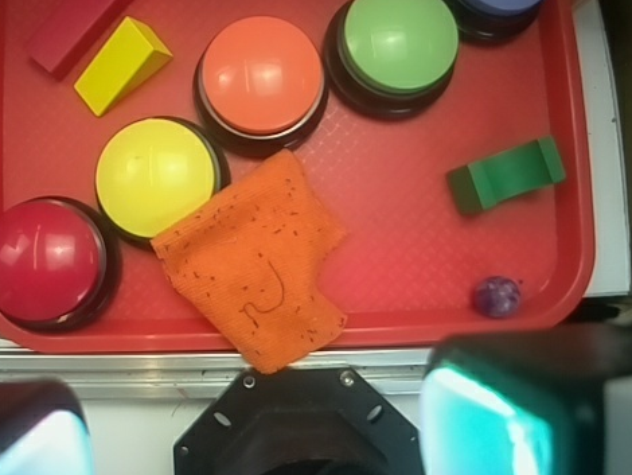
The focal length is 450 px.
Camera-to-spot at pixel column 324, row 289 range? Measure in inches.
around 11.3 inches
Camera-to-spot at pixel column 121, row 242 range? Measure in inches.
around 10.6 inches
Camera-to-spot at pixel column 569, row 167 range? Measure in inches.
around 12.1 inches
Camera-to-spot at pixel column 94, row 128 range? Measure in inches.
around 10.7 inches
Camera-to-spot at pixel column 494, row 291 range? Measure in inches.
around 11.1 inches
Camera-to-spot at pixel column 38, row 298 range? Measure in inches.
around 9.2 inches
